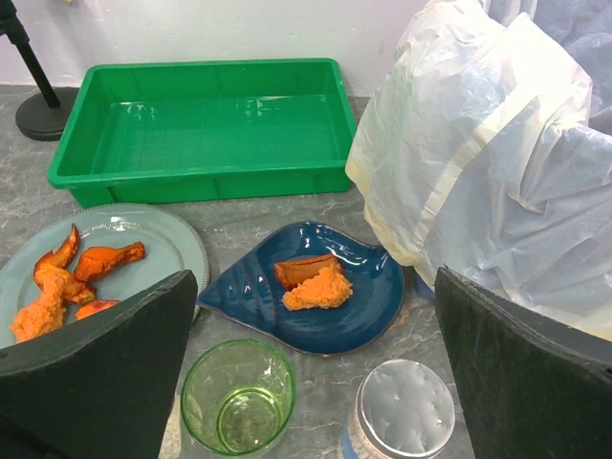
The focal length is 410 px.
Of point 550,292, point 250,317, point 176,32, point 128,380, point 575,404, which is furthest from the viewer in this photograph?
point 176,32

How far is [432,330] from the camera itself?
1.419ft

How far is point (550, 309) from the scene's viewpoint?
304 millimetres

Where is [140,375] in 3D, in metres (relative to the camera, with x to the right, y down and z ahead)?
(-0.042, 0.037, 0.105)

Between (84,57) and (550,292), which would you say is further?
(84,57)

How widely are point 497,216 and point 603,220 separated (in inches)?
2.35

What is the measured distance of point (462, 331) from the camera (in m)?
0.120

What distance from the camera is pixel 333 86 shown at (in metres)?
0.629

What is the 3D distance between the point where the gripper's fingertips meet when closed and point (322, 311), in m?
0.289

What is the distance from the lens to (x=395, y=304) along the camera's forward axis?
416 millimetres

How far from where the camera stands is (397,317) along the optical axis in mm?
410

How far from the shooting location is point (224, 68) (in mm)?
633

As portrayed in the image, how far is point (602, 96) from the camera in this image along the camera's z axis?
0.370 m

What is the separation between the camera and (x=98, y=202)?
1.661 ft

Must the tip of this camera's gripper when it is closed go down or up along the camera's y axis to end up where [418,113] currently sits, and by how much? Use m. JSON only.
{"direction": "up", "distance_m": 0.091}

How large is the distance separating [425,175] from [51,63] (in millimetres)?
661

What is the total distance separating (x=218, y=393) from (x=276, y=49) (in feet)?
1.673

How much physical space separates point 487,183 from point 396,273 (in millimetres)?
197

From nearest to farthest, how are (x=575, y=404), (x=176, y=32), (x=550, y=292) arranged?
1. (x=575, y=404)
2. (x=550, y=292)
3. (x=176, y=32)

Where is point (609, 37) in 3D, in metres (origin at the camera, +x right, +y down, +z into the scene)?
(0.263, -0.166, 0.347)

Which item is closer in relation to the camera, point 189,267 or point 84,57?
point 189,267

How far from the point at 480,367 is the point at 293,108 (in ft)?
1.980

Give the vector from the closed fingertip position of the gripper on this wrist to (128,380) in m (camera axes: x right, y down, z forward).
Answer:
(-0.045, 0.018, -0.051)

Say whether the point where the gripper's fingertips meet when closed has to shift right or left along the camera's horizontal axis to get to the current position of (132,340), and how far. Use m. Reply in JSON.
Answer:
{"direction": "left", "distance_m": 0.045}

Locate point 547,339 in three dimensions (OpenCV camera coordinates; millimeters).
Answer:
(49, 22, 81)

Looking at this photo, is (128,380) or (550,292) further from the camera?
(550,292)

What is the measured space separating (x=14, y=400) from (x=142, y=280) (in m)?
0.414
